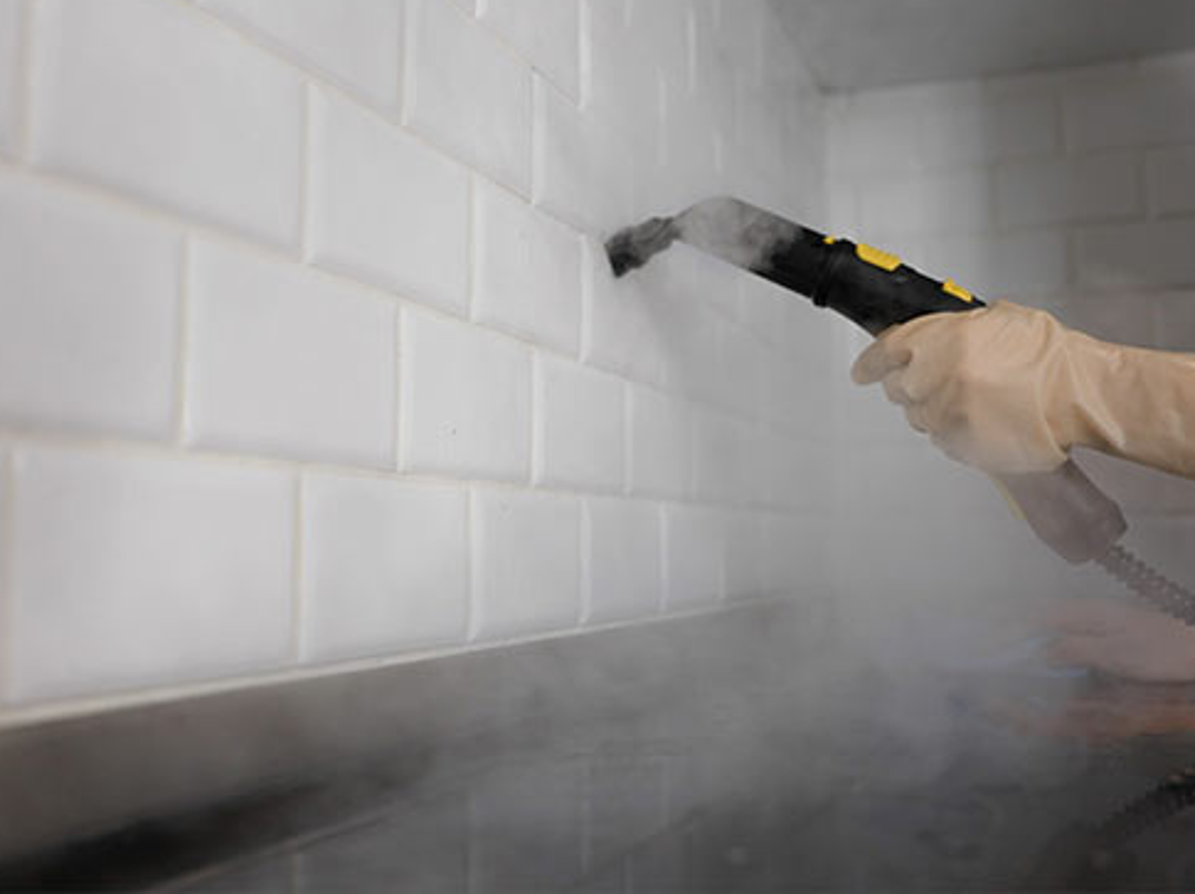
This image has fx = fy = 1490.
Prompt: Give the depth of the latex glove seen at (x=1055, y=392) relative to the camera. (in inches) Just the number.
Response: 31.7

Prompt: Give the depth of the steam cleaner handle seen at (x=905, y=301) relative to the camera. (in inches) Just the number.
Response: 33.0

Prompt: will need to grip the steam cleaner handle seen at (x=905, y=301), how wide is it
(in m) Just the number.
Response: 0.065

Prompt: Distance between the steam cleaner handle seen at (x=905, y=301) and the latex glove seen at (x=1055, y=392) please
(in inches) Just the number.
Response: 3.7

